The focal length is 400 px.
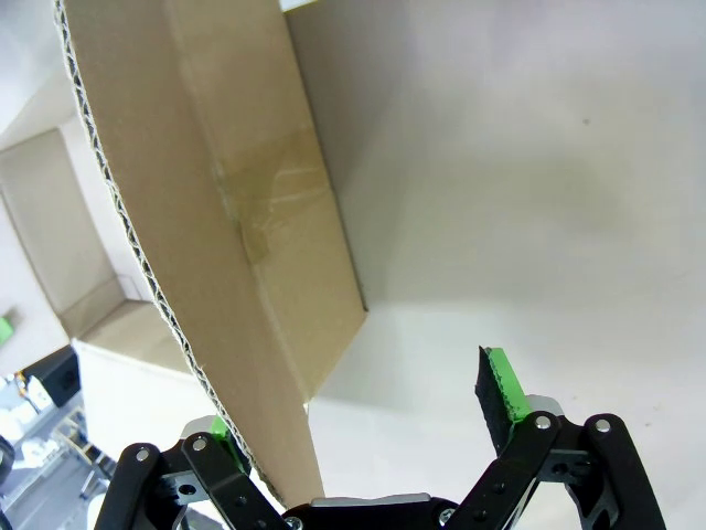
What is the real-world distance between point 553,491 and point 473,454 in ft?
0.326

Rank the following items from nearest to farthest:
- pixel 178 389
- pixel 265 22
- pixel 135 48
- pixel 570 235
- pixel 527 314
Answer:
pixel 135 48 → pixel 265 22 → pixel 570 235 → pixel 527 314 → pixel 178 389

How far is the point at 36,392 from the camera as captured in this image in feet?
6.071

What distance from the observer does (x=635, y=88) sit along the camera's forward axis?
15.9 centimetres

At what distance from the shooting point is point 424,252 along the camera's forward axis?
10.41 inches

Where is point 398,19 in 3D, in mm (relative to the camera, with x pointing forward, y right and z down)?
(194, 26, -144)

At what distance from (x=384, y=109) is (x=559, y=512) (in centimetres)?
42.9

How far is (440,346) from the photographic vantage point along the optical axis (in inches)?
11.74

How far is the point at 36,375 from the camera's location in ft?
6.072

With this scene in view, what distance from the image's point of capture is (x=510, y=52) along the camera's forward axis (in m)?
0.180

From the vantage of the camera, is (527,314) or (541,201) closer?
(541,201)

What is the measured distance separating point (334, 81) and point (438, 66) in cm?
6.6

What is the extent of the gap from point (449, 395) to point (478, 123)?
217 mm

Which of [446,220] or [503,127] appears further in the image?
[446,220]

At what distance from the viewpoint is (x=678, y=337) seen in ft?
0.683

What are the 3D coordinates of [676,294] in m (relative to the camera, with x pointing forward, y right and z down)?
(0.198, 0.206, 0.012)

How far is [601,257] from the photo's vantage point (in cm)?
21.3

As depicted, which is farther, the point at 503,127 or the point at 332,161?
the point at 332,161

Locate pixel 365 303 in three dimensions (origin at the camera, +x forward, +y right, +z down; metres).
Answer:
(0.308, 0.010, 0.021)

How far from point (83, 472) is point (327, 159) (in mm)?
5408

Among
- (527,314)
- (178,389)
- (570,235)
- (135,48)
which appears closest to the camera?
(135,48)

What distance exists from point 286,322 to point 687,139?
9.68 inches

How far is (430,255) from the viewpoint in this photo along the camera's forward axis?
0.264 meters
